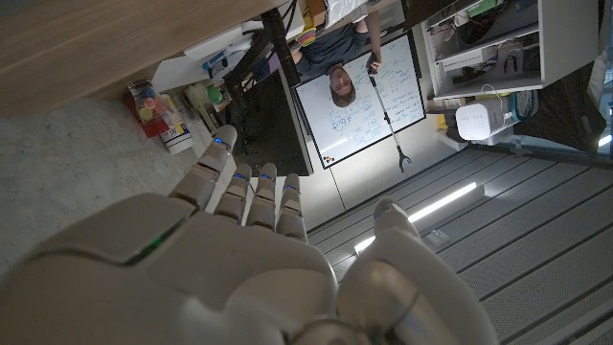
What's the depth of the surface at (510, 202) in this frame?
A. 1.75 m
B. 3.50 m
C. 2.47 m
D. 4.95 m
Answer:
A. 1.75 m
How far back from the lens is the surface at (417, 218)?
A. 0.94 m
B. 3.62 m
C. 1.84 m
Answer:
C. 1.84 m
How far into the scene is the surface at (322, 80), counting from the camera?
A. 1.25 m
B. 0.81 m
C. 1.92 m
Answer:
C. 1.92 m
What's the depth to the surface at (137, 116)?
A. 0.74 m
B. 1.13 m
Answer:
A. 0.74 m
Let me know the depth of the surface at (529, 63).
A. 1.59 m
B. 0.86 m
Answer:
A. 1.59 m
